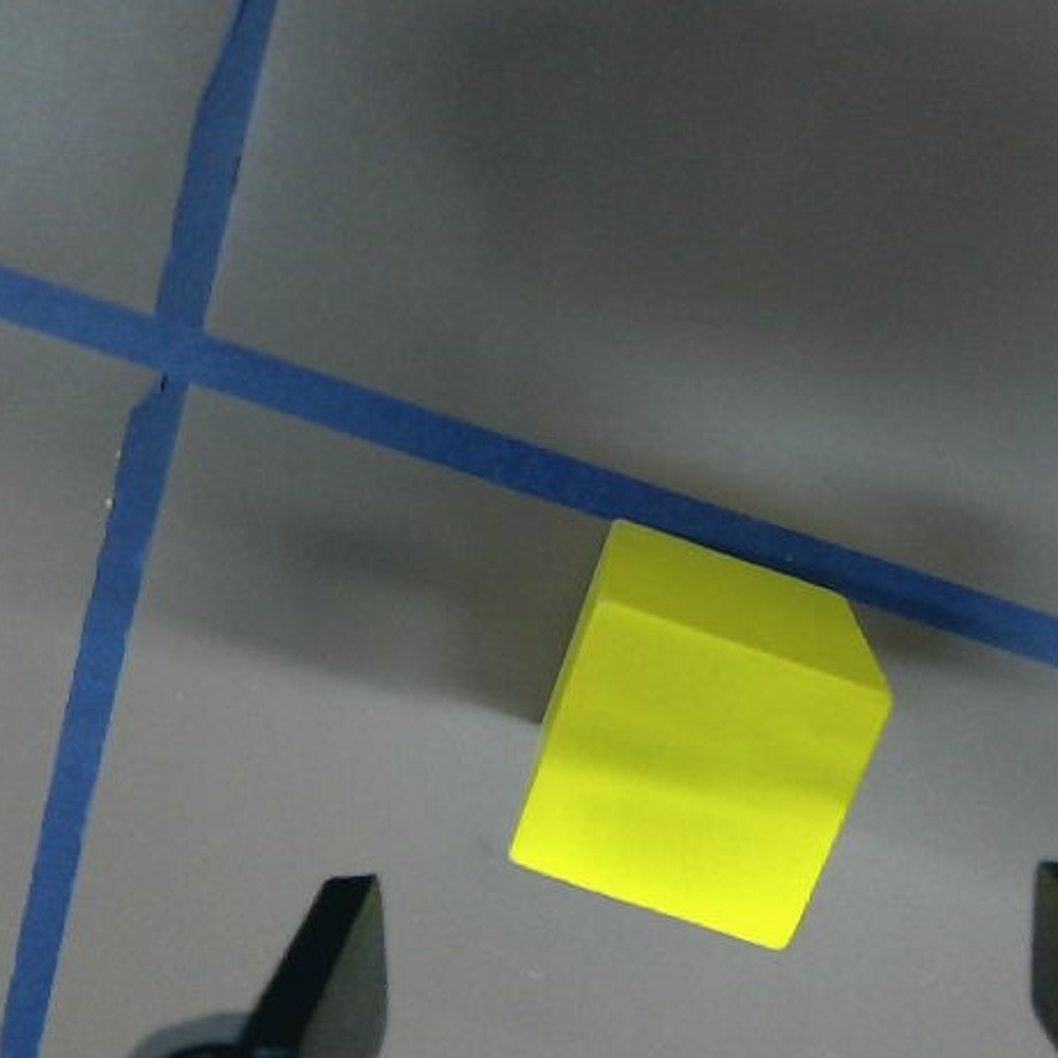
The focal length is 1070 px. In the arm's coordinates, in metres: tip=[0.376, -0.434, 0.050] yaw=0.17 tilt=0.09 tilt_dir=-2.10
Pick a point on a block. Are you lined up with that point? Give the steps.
Block: pixel (721, 700)
Going straight down, the gripper lands at: (699, 855)
Gap right in the picture ≈ 0.004 m
Gap up in the picture ≈ 0.027 m
Picture right, in the arm's axes = (cos(yaw), sin(yaw)) = (cos(0.17), sin(0.17)) = (0.986, 0.169)
Picture up, in the arm's axes = (-sin(yaw), cos(yaw)) = (-0.169, 0.986)
Move = gap right * picture right + gap up * picture up = 0.004 * (0.986, 0.169) + 0.027 * (-0.169, 0.986) = (-0.001, 0.027) m
Target = tip + move = (0.376, -0.434) + (-0.001, 0.027) = (0.375, -0.407) m
Distance to move = sqrt((-0.001)^2 + 0.027^2) = 0.027 m
Lined up (within 0.02 m)? 0.027 >= 0.02, so no
